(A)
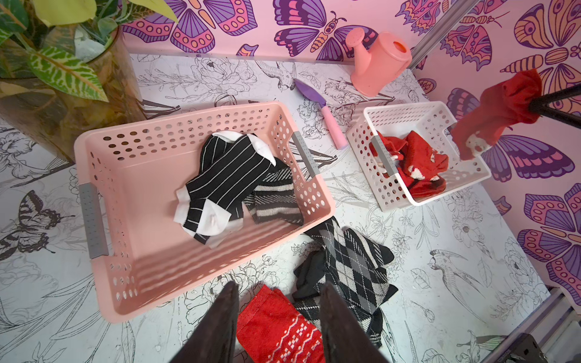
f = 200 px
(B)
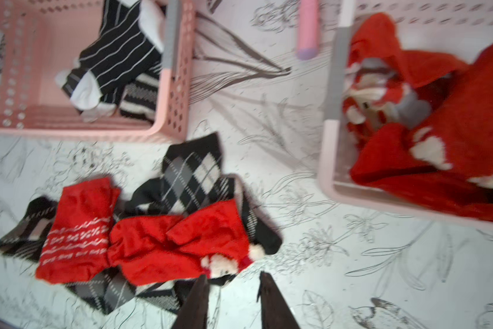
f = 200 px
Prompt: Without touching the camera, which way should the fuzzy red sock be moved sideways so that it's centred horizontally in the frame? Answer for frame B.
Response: Right

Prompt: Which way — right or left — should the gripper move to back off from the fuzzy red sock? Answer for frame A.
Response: Left

